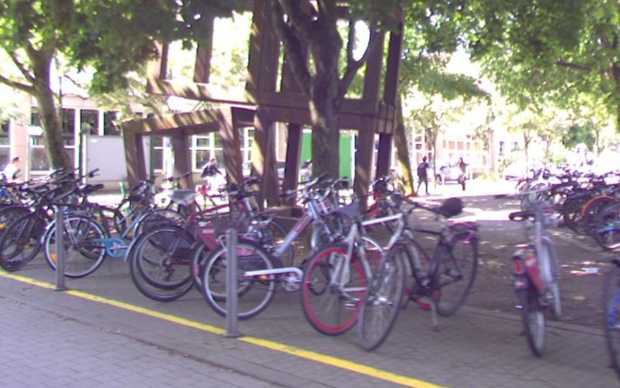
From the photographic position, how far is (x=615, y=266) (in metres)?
8.60

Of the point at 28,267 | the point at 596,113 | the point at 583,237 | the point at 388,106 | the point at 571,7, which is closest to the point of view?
the point at 28,267

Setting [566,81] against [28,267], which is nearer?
[28,267]

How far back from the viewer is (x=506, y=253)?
411 inches

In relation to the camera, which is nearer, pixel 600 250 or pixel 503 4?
pixel 600 250

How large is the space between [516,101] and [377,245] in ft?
86.2

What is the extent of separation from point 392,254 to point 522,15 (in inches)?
218

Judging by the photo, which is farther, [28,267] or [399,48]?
[399,48]

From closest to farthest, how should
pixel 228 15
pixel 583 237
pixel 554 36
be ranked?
pixel 228 15 < pixel 583 237 < pixel 554 36

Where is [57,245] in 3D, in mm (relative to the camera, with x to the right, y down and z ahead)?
(-3120, 597, 9713)

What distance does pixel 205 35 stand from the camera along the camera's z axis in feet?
23.5

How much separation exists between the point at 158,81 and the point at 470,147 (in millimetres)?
47570

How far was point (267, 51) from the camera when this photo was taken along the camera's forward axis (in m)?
13.3

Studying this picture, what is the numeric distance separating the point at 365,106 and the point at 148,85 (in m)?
4.15

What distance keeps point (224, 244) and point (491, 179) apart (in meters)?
49.6

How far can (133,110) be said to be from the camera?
1502 inches

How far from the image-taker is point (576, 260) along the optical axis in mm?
9187

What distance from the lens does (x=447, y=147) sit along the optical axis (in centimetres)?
5631

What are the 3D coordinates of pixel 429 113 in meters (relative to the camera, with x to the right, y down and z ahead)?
(5.75, -3.75, 34.44)

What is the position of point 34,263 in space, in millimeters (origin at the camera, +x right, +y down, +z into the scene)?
(-3491, 840, 10008)

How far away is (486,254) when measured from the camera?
9734 millimetres

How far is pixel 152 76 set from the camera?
13.8 metres

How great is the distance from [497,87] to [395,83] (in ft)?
73.1
